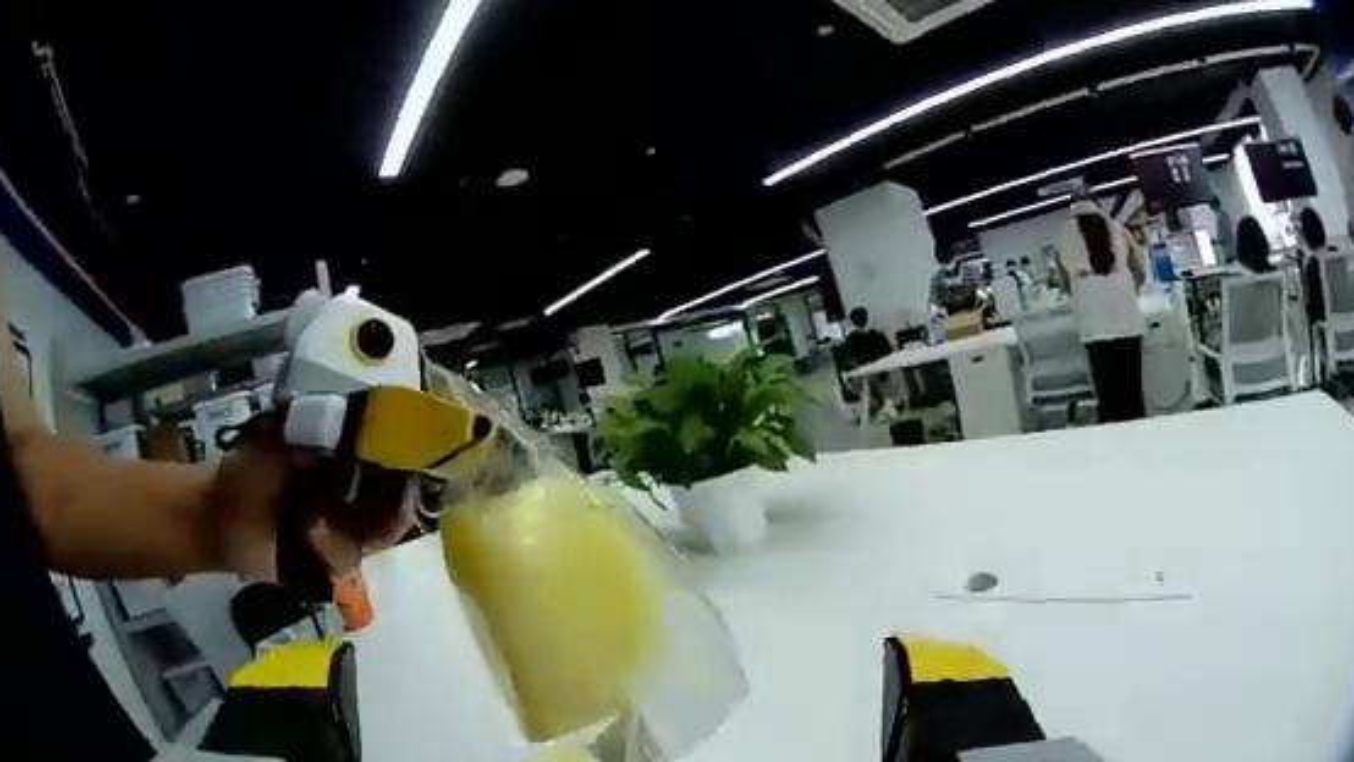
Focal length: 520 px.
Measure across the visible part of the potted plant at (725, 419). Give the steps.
Real span ~ 26.8 cm
Edge pixels: (673, 488), (774, 357)
Span in the image = sqrt((774 - 673)**2 + (488 - 357)**2) = 165 px
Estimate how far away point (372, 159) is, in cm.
257.7
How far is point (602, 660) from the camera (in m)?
0.116
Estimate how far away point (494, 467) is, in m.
0.147
